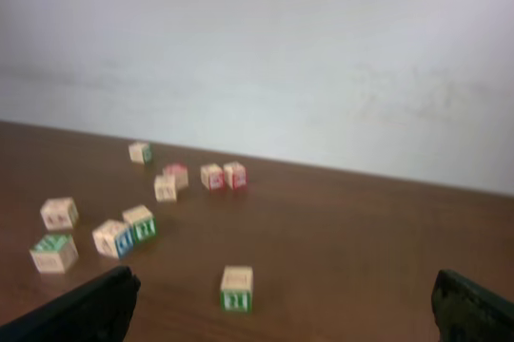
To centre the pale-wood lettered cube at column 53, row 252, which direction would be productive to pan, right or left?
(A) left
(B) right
A
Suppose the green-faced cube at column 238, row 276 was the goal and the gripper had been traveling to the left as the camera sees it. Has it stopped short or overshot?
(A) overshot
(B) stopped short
B
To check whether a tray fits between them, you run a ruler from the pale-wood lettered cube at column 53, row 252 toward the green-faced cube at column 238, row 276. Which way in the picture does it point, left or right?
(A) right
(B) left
A
